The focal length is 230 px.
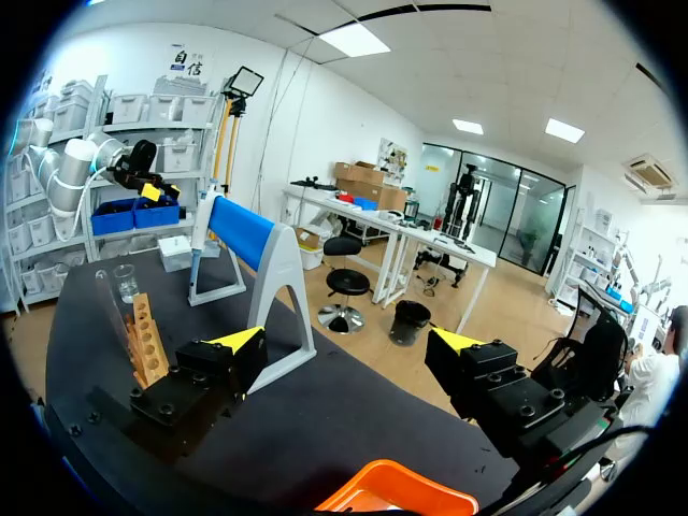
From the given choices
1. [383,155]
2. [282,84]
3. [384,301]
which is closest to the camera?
[384,301]

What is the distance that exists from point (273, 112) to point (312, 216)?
1684 millimetres

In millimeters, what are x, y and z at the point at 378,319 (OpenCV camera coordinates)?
(255, 577, 1842)

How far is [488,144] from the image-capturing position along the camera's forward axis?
4173mm

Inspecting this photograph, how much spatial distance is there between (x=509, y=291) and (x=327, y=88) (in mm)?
4065

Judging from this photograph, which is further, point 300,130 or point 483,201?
point 483,201

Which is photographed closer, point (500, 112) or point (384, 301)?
point (384, 301)

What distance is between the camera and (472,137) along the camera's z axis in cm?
411.1

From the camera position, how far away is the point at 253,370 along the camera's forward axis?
0.268 feet

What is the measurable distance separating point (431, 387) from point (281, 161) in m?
2.891

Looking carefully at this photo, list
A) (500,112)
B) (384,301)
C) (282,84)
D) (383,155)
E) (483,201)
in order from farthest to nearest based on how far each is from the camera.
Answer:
1. (483,201)
2. (383,155)
3. (500,112)
4. (282,84)
5. (384,301)

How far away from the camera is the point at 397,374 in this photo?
128.6 cm

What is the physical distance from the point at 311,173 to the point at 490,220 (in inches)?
168.46

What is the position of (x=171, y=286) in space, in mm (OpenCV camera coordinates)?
(-492, 98, 483)

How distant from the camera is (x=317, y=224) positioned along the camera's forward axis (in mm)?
3453

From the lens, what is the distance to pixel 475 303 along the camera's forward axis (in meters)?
2.331

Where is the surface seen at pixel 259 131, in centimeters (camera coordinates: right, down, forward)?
(-105.6, -141.8, 227.4)

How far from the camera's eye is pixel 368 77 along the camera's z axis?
8.753 ft

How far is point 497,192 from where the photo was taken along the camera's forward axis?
446.4 cm

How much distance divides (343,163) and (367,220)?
172.2cm

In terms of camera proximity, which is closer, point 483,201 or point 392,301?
point 392,301

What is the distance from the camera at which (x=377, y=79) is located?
2.657 meters

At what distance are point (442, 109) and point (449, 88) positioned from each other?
3.121 feet
